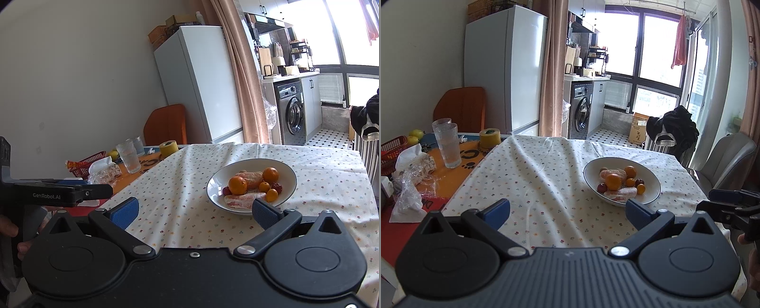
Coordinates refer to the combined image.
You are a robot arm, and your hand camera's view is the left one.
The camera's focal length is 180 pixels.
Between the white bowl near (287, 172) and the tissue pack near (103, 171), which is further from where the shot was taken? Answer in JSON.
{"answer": "tissue pack"}
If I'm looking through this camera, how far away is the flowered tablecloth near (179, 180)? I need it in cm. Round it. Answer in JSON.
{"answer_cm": 53}
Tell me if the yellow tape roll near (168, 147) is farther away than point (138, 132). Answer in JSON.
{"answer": false}
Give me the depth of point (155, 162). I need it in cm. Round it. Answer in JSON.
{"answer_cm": 75}
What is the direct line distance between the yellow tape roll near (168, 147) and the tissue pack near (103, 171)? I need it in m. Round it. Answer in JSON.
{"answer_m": 0.30}
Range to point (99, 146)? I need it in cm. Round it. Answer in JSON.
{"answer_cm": 133}
